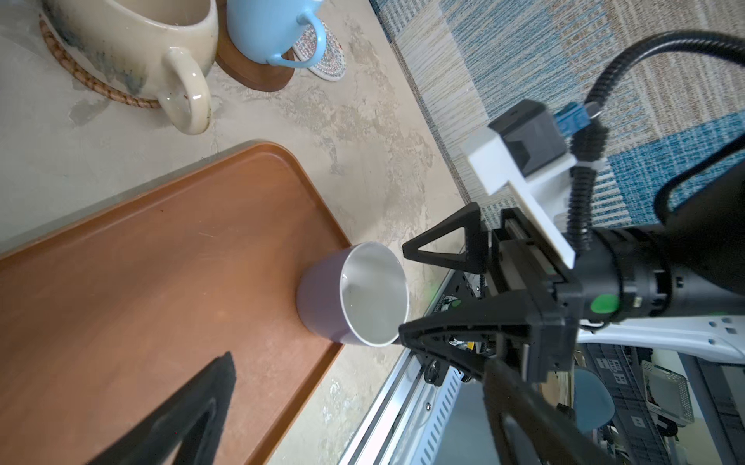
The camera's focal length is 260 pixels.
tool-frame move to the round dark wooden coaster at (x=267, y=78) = 105mm left, then 94mm up, then 298mm forward.
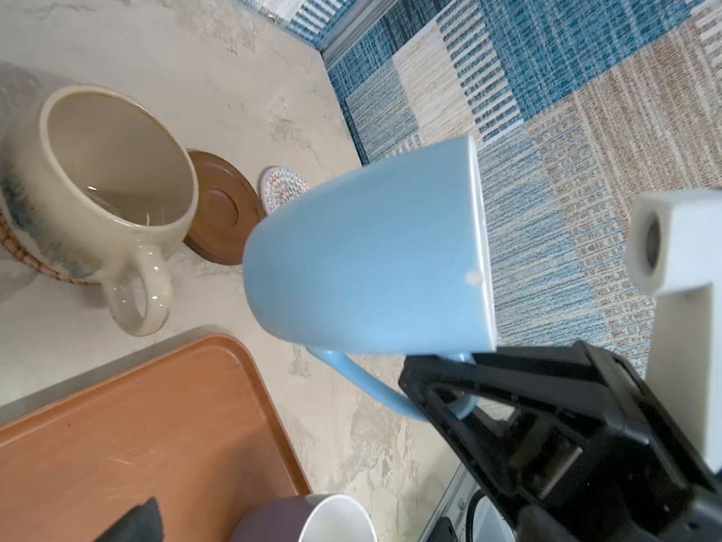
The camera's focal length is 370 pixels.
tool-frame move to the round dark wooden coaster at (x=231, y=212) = 104mm left, then 4mm up, then 327mm forward.
